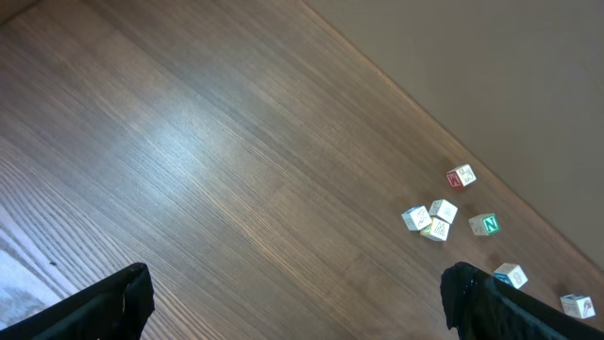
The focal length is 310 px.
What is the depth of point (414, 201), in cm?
52.7
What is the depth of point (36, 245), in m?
0.400
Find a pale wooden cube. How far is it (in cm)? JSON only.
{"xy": [508, 273], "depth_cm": 50.5}
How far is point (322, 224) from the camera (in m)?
0.485
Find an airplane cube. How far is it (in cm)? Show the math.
Position in the image: (416, 216)
Endpoints: (406, 223), (428, 212)
Size in pixels = sqrt((428 - 406)**2 + (223 - 212)**2) = 25 px
Actual size ~ 3.9 cm
Distance = focal length * actual size / size in pixels = 310 * 3.9 / 25 = 48.4 cm
